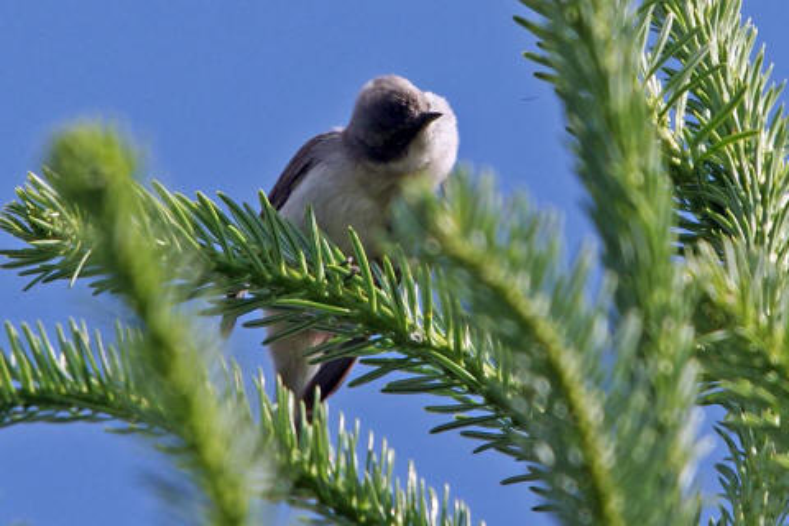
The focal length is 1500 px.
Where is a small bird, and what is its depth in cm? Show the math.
Pixel: (360, 194)
Endpoints: (281, 378), (406, 79)
Size in the image = √((406 − 281)² + (378 − 79)²) = 324 px
True size ≈ 10.5 cm
Distance from the camera = focal length × true size ÷ size in the image = 1500 × 10.5 ÷ 324 = 48.6 cm
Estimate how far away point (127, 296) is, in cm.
21.9
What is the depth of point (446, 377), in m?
0.300
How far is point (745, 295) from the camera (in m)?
0.252
